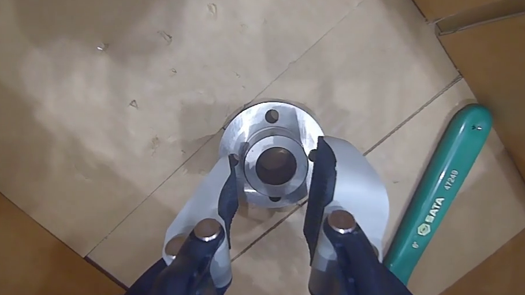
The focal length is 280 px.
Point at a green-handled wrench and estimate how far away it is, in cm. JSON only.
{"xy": [461, 144], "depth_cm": 14.2}
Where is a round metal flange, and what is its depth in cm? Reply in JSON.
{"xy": [274, 137], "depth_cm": 13.4}
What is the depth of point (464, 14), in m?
0.111
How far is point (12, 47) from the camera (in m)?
0.121
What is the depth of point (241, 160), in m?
0.139
